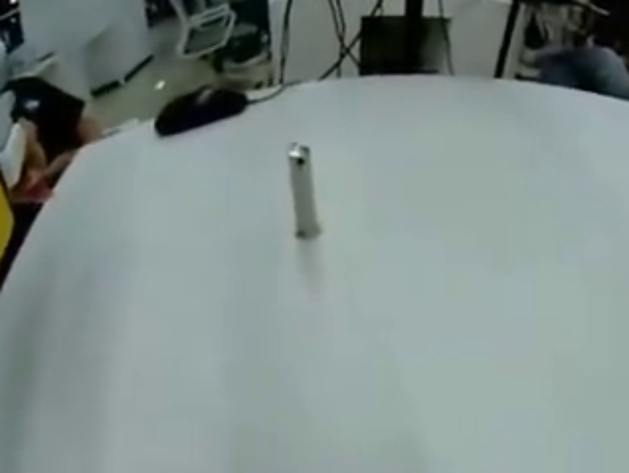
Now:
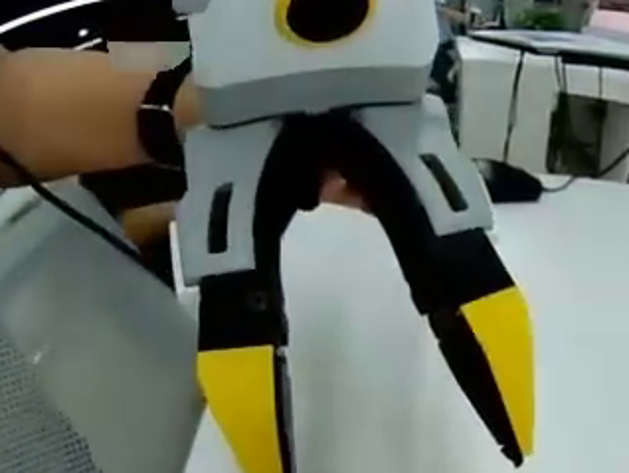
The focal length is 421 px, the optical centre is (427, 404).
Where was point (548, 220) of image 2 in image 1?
[245, 125]
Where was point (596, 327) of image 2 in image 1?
[242, 195]
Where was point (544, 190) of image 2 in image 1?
[250, 102]
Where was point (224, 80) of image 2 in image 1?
moved
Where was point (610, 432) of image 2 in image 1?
[222, 267]
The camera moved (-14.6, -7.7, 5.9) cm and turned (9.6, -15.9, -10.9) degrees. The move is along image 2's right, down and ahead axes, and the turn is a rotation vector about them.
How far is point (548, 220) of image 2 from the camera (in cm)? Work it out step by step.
Same point in image 1: (245, 125)
Lens distortion: too large to triangulate
Estimated depth ≈ 35.6 cm
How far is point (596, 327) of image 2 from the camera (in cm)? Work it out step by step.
Same point in image 1: (242, 195)
Lens distortion: too large to triangulate
Estimated depth ≈ 26.6 cm
